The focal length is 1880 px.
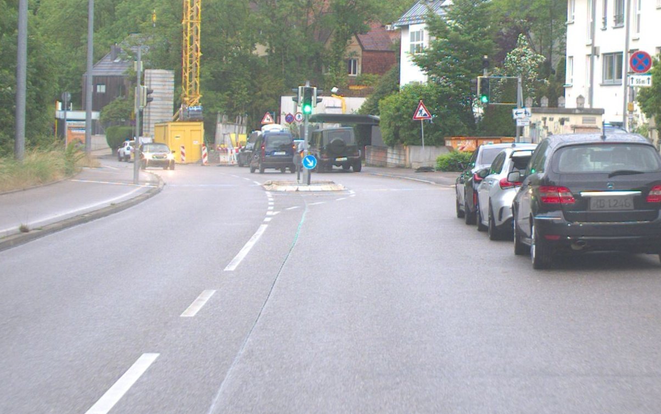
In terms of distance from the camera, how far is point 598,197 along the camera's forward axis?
21708 mm

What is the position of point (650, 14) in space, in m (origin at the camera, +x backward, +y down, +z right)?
(-73.40, -7.49, 12.58)

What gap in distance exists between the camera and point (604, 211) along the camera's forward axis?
70.8 ft

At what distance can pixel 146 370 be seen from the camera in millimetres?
12968

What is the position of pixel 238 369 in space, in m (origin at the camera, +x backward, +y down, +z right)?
(-12.88, 1.10, -0.63)

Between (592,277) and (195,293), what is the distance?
4.55m

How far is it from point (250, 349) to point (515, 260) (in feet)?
35.0

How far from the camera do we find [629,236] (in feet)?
71.2

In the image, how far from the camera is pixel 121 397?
11507mm

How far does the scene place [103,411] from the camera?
1094 centimetres

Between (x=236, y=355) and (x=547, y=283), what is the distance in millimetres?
7235

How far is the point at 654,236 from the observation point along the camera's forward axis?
2172cm

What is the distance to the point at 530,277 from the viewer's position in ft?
68.5

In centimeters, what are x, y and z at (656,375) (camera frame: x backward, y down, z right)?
(-1247, 111, 217)

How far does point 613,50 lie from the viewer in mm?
78256

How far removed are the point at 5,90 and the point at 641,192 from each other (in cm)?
3565
